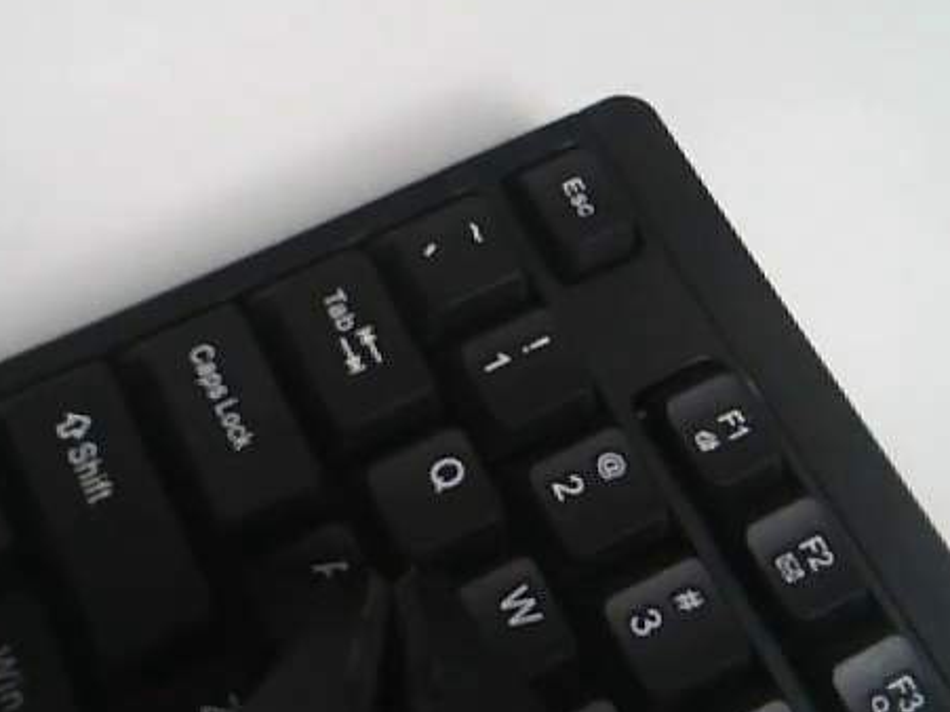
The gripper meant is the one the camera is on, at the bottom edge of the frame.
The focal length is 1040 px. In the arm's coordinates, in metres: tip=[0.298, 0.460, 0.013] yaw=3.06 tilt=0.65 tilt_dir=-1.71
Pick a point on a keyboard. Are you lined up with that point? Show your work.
Keyboard: at (525, 378)
Spot straight below the gripper: (376, 706)
Offset right in the picture ≈ 0.018 m
Offset up in the picture ≈ 0.041 m
Picture right, in the arm's axes = (cos(yaw), sin(yaw)) = (cos(3.06), sin(3.06)) = (-0.997, 0.082)
Picture up, in the arm's axes = (-sin(yaw), cos(yaw)) = (-0.082, -0.997)
Move = offset right × picture right + offset up × picture up = 0.018 × (-0.997, 0.082) + 0.041 × (-0.082, -0.997) = (-0.021, -0.039) m
Goal = tip + move = (0.298, 0.460) + (-0.021, -0.039) = (0.277, 0.421) m
Length of the move = √((-0.021)² + (-0.039)²) = 0.044 m
Lined up (within 0.02 m)? 0.044 ≥ 0.02, so no
